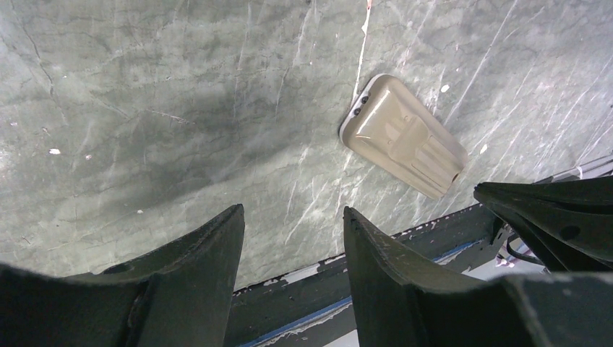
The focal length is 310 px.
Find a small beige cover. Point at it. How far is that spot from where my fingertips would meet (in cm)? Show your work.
Where the fingertips would meet: at (292, 212), depth ≈ 14.9 cm
Small beige cover: at (395, 133), depth ≈ 18.7 cm
Ahead = object depth - fingertip depth = 18.7 - 14.9 = 3.8 cm
Right of the fingertips ≈ 6.0 cm
Down from the fingertips ≈ -4.3 cm
Total distance = sqrt(ahead^2 + right^2 + down^2) = sqrt(3.8^2 + 6.0^2 + (-4.3)^2) = 8.3 cm
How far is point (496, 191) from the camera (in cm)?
19.6
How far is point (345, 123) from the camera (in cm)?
19.0
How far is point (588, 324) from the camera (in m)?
0.031
